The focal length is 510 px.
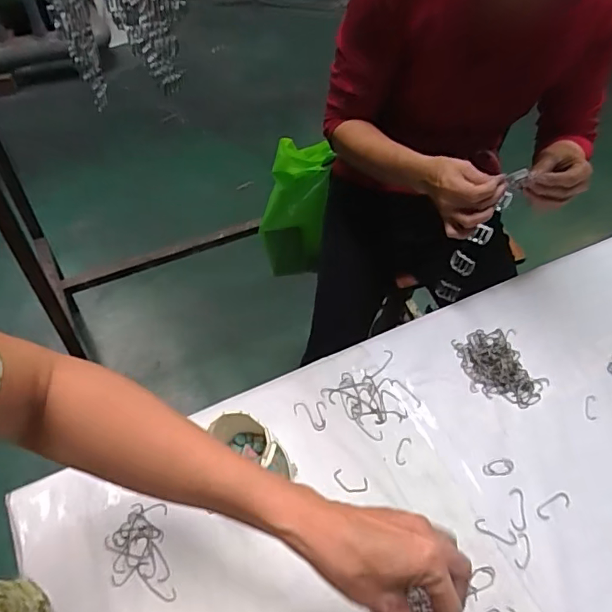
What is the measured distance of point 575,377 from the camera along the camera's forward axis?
675 millimetres

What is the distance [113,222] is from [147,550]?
56.65 inches

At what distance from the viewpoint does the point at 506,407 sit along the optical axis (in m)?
0.644

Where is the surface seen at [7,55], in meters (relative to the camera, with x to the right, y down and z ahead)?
(-1.080, -0.906, 1.840)

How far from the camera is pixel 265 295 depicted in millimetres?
1587

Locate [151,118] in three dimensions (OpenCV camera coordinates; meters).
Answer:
(-0.626, -0.762, 2.063)

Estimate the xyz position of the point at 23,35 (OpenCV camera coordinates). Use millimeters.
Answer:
(-993, -950, 1789)

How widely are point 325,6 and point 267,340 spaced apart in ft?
5.870

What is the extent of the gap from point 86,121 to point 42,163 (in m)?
0.281

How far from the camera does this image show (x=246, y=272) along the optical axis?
155.8cm

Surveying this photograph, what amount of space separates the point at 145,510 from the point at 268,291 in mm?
1073

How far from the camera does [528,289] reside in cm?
75.9

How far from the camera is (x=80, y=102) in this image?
6.112ft

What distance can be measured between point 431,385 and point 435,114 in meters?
0.474

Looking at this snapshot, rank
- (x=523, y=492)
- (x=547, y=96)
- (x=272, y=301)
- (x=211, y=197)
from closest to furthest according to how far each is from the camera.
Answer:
(x=523, y=492) → (x=547, y=96) → (x=272, y=301) → (x=211, y=197)

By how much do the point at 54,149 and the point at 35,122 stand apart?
0.122 m

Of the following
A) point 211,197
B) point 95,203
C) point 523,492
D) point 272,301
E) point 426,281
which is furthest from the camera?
point 211,197

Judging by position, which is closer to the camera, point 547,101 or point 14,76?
point 547,101

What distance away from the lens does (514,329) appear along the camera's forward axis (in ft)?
2.341

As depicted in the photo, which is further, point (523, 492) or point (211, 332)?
point (211, 332)

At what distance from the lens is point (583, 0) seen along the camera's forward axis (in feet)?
2.159

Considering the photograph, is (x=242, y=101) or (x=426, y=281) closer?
(x=426, y=281)

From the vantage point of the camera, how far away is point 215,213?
6.281 feet
